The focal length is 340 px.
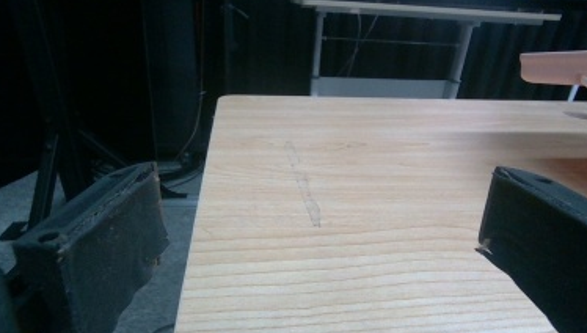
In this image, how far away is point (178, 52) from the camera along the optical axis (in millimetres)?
1046

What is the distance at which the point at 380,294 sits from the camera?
0.176m

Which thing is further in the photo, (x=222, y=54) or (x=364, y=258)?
(x=222, y=54)

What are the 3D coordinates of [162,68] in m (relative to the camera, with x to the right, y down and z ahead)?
(-0.412, -0.308, 1.062)

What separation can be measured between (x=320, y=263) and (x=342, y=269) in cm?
1.3

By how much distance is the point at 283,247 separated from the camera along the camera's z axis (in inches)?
8.04

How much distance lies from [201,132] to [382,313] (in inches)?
42.86

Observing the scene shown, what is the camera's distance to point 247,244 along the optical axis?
0.673 feet

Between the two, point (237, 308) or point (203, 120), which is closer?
point (237, 308)

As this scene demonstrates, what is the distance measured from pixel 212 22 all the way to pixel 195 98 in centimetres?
24.4

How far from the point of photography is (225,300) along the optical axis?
0.167 meters

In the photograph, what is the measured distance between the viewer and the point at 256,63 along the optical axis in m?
1.088

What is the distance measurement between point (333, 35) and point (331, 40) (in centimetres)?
1.5

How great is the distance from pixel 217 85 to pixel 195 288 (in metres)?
1.000

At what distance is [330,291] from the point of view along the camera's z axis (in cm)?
17.6

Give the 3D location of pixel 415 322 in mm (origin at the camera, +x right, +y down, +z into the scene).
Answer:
(58, 74, 162)

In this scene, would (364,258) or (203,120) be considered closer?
(364,258)

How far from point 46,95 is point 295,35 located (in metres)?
0.687

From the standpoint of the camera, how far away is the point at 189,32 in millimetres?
1019

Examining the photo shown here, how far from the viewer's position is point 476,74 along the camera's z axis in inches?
47.78

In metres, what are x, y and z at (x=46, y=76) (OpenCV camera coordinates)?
(-0.538, -0.196, 0.730)
